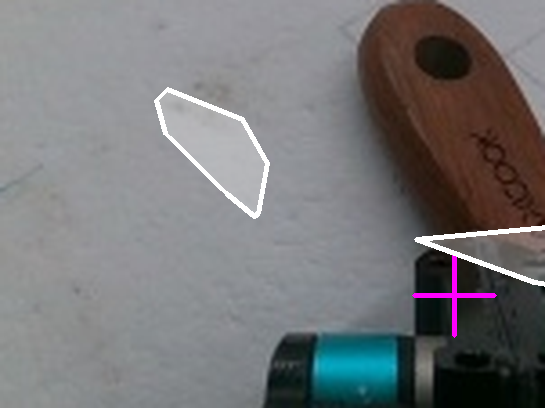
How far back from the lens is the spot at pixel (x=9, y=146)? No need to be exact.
13 centimetres
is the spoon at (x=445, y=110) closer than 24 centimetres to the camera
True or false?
True
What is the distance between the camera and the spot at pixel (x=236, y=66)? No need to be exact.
14 centimetres
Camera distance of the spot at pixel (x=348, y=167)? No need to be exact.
13 centimetres
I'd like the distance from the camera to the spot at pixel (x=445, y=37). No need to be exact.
12 centimetres
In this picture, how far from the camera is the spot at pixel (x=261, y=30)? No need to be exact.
15 centimetres
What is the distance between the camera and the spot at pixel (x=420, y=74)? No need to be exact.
12 centimetres
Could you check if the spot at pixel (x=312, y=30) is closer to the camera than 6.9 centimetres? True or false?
False
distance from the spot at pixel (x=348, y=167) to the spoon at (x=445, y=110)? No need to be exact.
2 centimetres
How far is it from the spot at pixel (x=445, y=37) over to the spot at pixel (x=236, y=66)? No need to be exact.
4 centimetres
